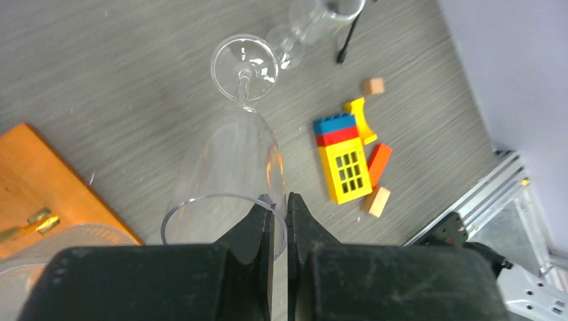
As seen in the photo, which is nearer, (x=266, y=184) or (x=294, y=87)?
(x=266, y=184)

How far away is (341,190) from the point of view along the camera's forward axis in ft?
1.532

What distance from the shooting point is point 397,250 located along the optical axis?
3.4 cm

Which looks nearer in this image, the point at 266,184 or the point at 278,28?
the point at 266,184

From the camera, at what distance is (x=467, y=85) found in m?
0.588

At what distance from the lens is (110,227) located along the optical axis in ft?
1.228

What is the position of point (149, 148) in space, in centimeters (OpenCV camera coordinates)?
(-18.9, -1.8, 40.3)

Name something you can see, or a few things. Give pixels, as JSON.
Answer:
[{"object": "clear wine glass", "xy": [235, 164]}]

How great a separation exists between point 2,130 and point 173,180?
8.16 inches

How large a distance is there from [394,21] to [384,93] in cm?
13.3

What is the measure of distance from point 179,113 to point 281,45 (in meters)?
0.189

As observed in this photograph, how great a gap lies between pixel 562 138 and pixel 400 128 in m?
0.308

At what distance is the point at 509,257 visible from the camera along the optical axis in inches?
25.37

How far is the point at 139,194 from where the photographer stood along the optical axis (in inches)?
15.82

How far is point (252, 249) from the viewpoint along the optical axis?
7.5 centimetres

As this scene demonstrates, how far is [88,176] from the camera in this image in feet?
1.248

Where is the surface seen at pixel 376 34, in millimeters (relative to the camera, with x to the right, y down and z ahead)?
(164, -226, 511)

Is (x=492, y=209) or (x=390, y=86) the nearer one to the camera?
(x=390, y=86)
